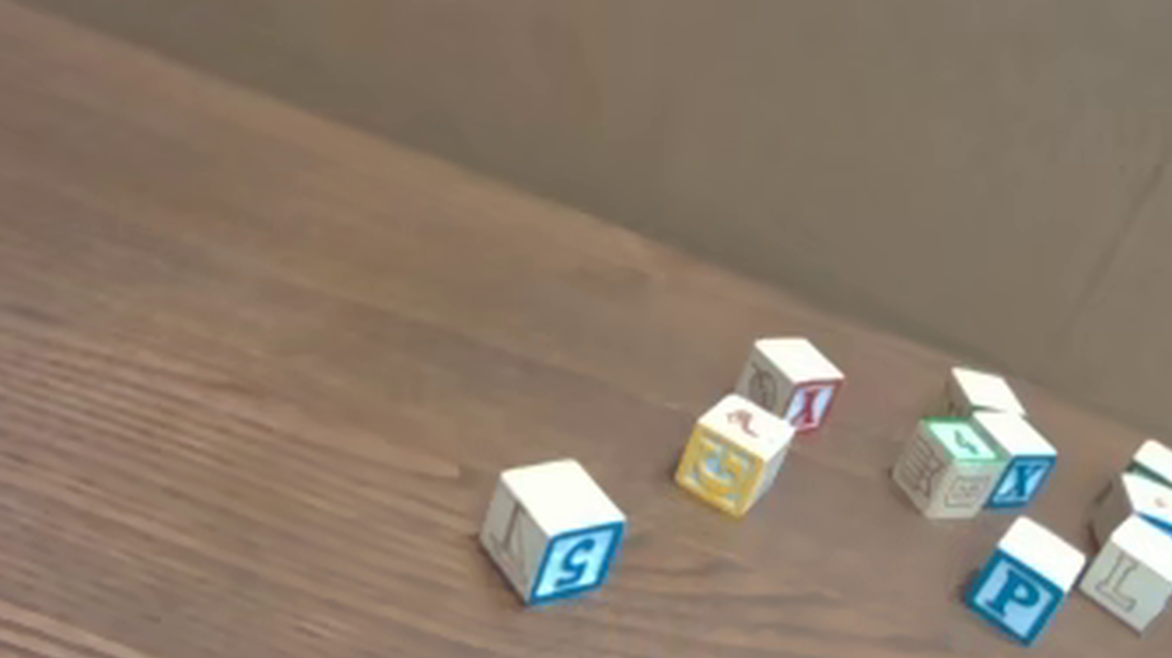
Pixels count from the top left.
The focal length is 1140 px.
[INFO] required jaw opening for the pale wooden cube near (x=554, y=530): 3.9cm.
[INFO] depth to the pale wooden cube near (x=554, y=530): 34.0cm.
